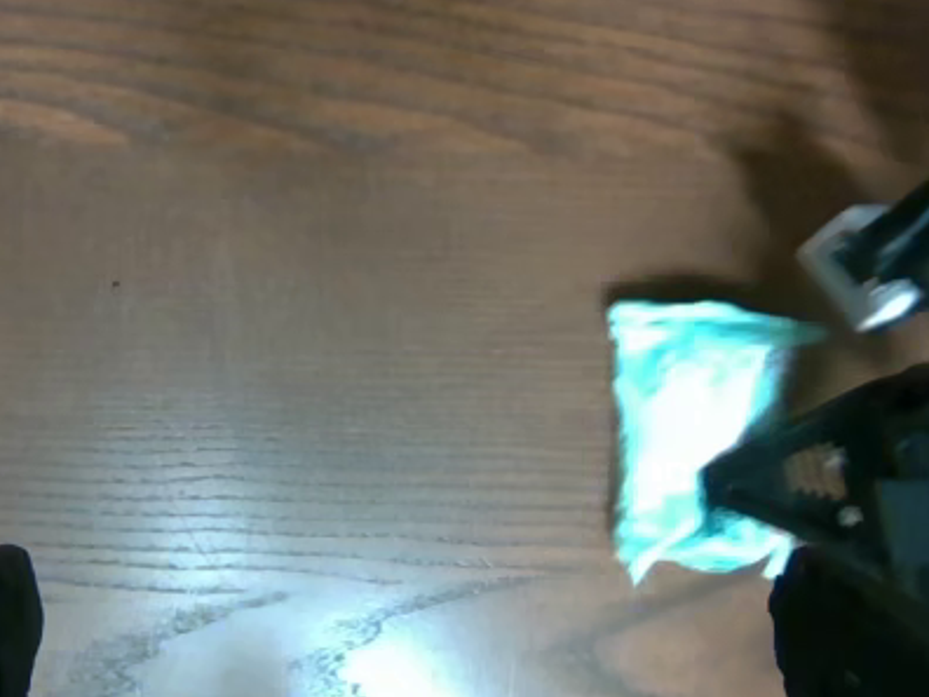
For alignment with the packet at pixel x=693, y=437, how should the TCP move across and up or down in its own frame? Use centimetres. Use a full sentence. In gripper coordinates, pointing the fingers straight at the packet at pixel x=693, y=437 calls for a shift of 12.8 centimetres to the right and 11.9 centimetres down.
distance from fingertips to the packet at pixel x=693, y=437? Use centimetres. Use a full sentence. Distance from the claw tips to the packet at pixel x=693, y=437 is estimated at 27.0 centimetres.
